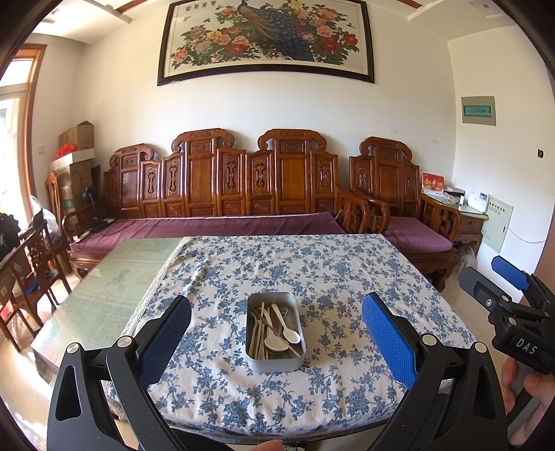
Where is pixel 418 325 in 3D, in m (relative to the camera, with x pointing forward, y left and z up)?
(0.461, -0.396, -0.250)

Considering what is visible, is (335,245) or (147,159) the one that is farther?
(147,159)

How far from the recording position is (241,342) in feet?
1.487

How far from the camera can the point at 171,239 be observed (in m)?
0.947

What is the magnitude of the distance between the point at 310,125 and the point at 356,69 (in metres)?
0.686

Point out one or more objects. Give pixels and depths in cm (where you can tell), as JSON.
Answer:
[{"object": "grey metal tin", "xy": [255, 363], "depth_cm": 36.4}, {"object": "blue floral tablecloth", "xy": [333, 278], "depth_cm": 69.6}, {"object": "glass-topped table", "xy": [114, 288]}, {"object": "carved wooden sofa", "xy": [225, 194], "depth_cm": 157.4}]

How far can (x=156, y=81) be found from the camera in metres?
1.247

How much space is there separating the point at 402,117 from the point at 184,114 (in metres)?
1.867

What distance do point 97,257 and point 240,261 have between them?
43.77 inches

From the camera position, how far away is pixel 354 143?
154.3 centimetres

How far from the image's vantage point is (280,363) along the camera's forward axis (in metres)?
0.366

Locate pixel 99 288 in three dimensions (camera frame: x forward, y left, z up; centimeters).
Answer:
(57.1, 66.4, -19.4)

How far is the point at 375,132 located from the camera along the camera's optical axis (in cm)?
149.9

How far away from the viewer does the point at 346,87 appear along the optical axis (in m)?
1.354

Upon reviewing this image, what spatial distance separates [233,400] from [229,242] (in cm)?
69.4

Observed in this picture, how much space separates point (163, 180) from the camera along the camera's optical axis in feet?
5.044

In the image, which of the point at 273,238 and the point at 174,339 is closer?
the point at 174,339

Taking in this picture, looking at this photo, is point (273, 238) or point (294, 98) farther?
point (294, 98)
